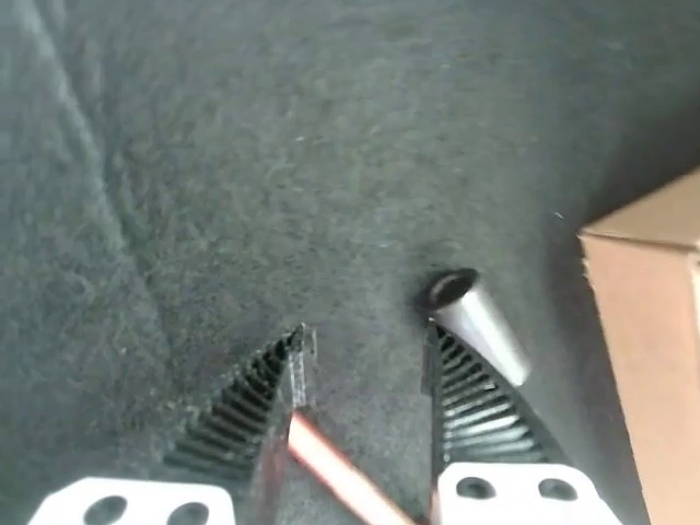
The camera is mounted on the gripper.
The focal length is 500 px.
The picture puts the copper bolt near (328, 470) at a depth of 6.1 inches.
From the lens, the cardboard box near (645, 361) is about 6.6 inches away.
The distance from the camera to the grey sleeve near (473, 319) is 5.6 inches.
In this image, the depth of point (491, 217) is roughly 6.5 inches.
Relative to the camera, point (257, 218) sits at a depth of 5.6 inches.
